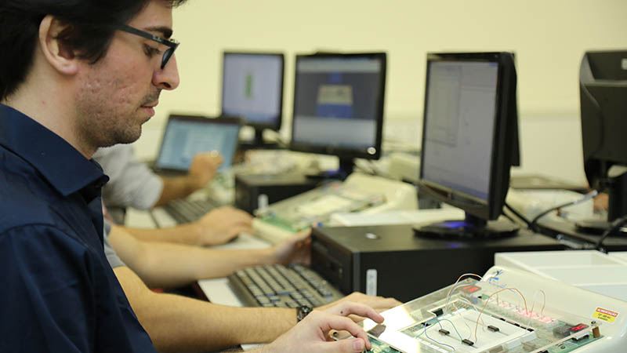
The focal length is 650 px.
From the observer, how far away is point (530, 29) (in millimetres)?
4809

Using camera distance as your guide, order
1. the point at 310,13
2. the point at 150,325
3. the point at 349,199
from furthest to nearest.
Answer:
the point at 310,13
the point at 349,199
the point at 150,325

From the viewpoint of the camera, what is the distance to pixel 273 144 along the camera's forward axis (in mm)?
3389

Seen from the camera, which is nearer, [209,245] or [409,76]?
[209,245]

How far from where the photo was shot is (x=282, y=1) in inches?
165

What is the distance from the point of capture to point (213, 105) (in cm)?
409

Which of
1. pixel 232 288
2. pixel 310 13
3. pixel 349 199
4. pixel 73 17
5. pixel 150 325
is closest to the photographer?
pixel 73 17

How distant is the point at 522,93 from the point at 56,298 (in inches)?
181

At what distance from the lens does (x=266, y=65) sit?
332 centimetres

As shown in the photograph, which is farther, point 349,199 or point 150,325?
point 349,199

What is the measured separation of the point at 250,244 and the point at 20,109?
1207mm

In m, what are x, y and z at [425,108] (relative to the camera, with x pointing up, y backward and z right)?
(0.18, -1.69, 0.29)

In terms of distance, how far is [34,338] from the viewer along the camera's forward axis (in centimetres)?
75

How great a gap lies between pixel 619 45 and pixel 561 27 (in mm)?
550

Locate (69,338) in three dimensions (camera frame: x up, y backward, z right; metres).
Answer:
(-0.19, -0.78, -0.29)

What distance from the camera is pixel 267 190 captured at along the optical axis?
2328 millimetres

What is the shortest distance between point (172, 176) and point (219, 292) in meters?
1.59

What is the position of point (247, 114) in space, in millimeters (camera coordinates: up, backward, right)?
(323, -3395, -348)

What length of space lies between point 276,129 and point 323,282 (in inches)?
71.8

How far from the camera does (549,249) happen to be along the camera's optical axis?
1424 mm

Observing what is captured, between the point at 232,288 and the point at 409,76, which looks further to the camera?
the point at 409,76

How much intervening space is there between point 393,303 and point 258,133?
224 cm

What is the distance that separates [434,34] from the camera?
4.57 meters
